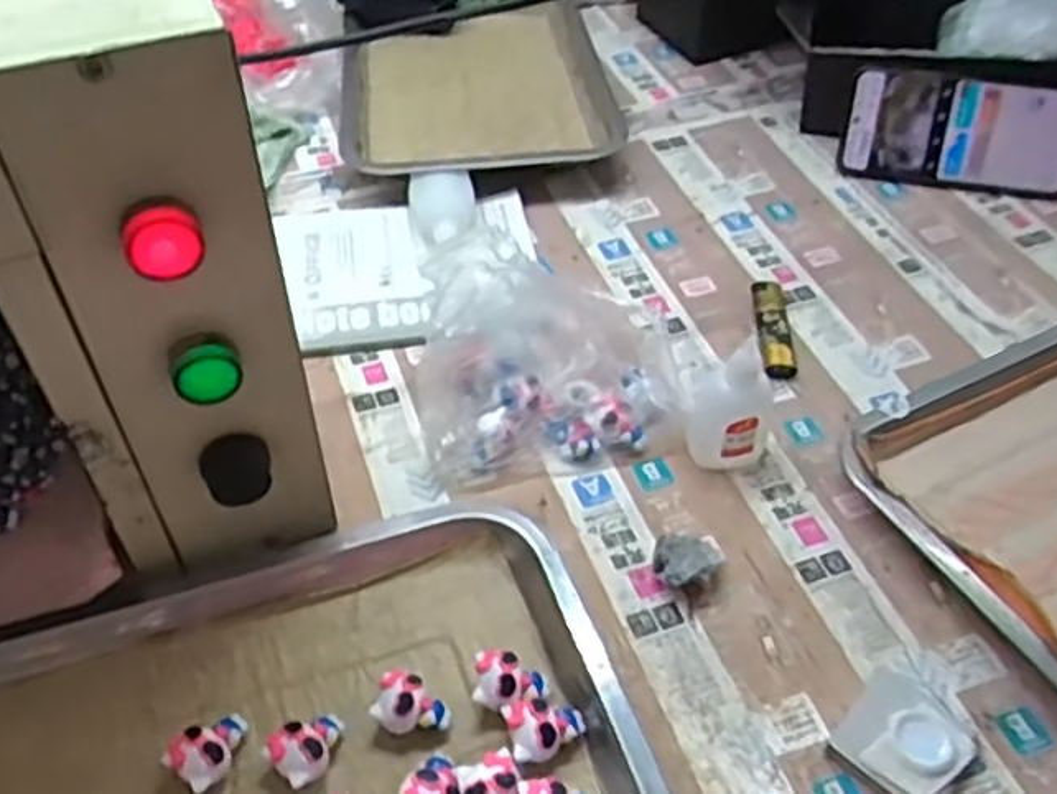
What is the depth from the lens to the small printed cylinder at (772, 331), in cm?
62.6
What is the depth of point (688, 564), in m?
0.491
